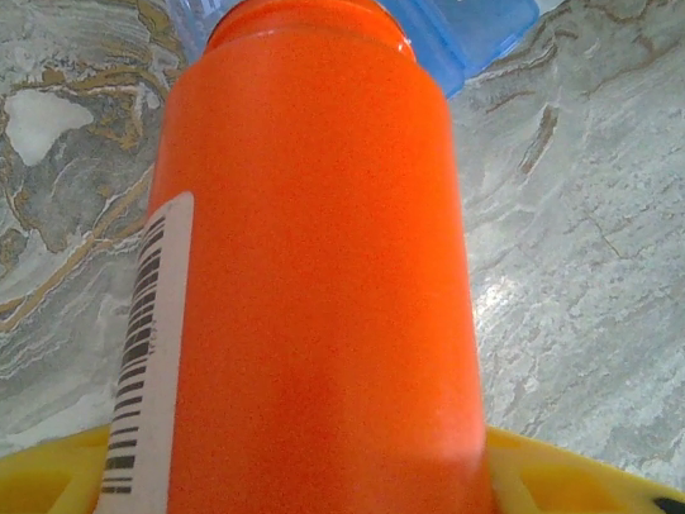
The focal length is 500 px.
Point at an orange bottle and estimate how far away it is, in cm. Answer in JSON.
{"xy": [305, 272], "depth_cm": 5.9}
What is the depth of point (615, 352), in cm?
16.5
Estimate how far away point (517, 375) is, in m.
0.158
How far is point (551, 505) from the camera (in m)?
0.066
